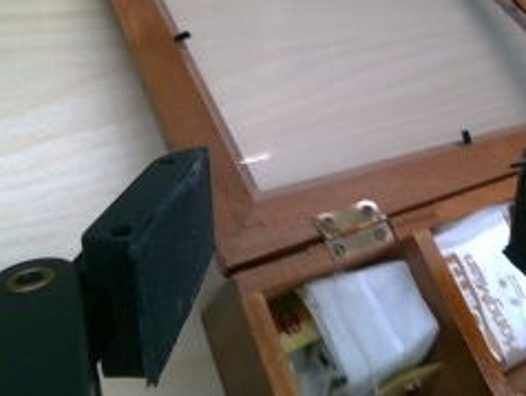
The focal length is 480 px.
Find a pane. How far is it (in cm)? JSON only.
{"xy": [365, 51], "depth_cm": 27.3}
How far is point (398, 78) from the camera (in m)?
0.272
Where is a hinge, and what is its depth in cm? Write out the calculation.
Pixel: (354, 228)
Edge pixels: (347, 209), (362, 250)
Apparent span = √((362 - 347)² + (250 - 209)²) = 44 px
Actual span ≈ 1.4 cm
Depth = focal length × actual span / apparent span = 480 × 1.4 / 44 = 15.3 cm
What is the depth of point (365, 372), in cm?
13.4
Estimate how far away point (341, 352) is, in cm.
13.4
